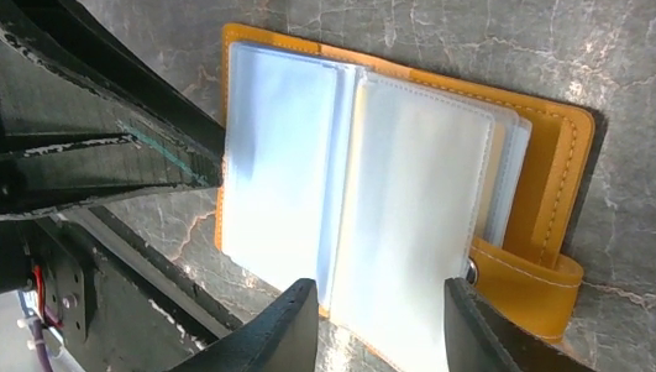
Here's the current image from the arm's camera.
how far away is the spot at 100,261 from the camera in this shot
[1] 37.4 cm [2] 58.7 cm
1
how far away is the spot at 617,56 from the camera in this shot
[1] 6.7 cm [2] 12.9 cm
2
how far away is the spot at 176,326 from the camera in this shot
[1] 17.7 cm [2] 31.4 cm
2
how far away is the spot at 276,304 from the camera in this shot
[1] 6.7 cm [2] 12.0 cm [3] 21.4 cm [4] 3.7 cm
2
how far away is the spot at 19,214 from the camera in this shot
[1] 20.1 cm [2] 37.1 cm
1
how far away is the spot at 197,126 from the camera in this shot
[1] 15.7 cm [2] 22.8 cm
2
